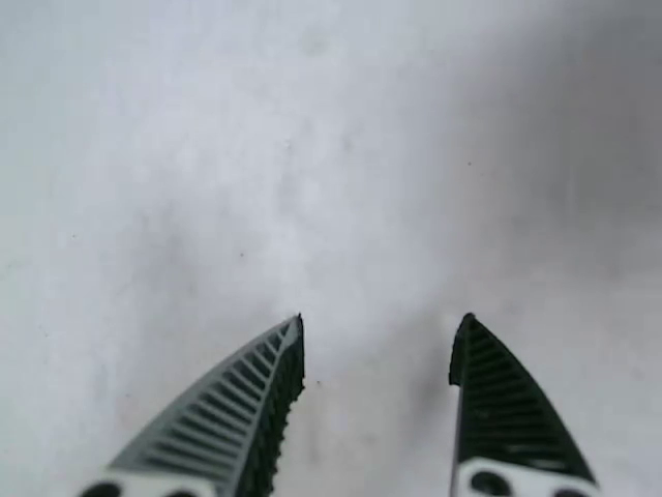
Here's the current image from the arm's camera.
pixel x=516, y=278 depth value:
135 mm
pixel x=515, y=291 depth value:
134 mm
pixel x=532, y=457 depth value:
80 mm
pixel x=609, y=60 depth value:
135 mm
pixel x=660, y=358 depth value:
119 mm
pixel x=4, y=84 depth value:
236 mm
